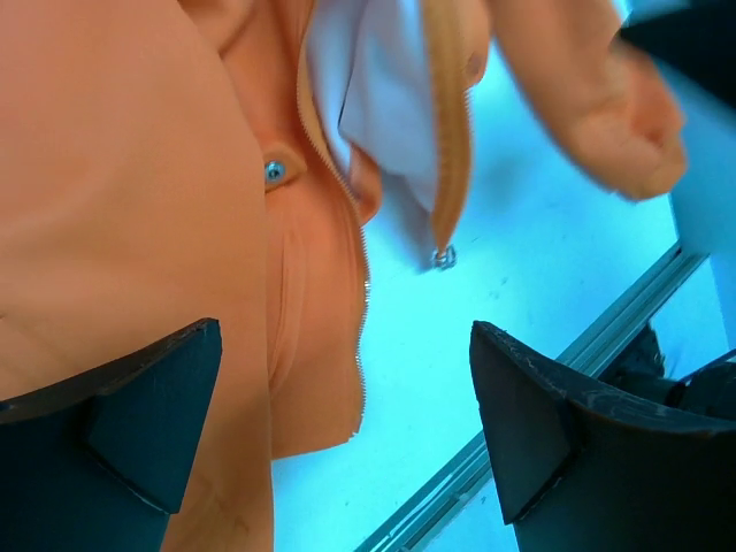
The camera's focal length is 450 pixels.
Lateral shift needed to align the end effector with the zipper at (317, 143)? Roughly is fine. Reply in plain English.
I'd say 2 cm left.

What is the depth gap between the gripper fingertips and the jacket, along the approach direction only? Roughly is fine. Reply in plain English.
Still 11 cm.

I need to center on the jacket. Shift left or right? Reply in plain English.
For the jacket, it's left.

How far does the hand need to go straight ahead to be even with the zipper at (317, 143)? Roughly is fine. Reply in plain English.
About 15 cm.

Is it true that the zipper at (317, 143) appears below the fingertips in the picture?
No.

